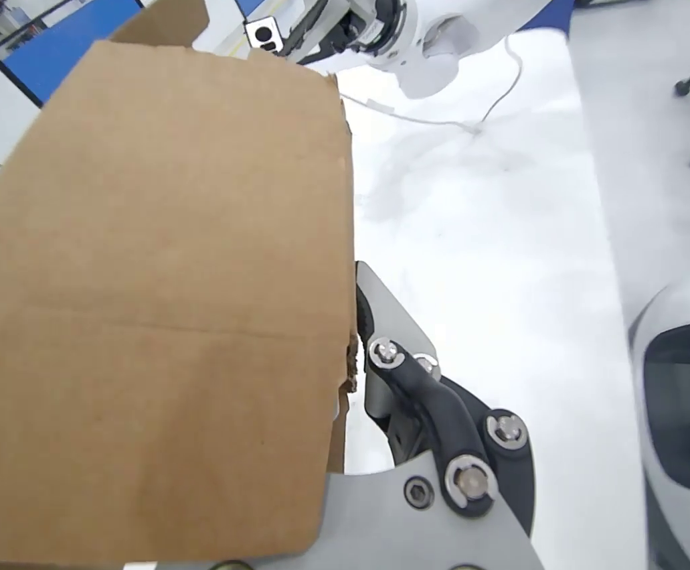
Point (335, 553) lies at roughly 5 cm from the camera.
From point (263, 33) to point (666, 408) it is 85 cm.
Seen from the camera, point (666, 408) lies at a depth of 54 cm.
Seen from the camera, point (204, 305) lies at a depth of 6 cm.
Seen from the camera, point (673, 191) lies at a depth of 96 cm.
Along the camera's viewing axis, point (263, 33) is 30 cm out.
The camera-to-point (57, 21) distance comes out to 217 cm.
